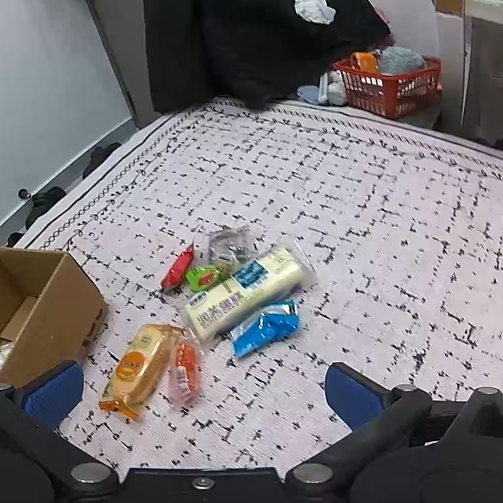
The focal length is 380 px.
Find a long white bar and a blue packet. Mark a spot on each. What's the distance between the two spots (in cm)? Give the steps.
Long white bar: pixel (242, 294), depth ≈ 32.9 cm
Blue packet: pixel (266, 327), depth ≈ 31.0 cm
Difference in the image plane ≈ 3.2 cm
Depth difference = 32.9 - 31.0 = 1.9 cm
Straight-line distance = √(difference in the image plane² + depth difference²) = √(3.2² + 1.9²) = 3.7 cm
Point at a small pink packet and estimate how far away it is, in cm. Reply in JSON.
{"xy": [185, 370], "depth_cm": 30.0}
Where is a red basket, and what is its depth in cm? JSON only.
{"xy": [389, 80], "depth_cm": 45.0}
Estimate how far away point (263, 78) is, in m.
0.552
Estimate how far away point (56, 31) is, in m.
1.171
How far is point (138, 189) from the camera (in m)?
0.534
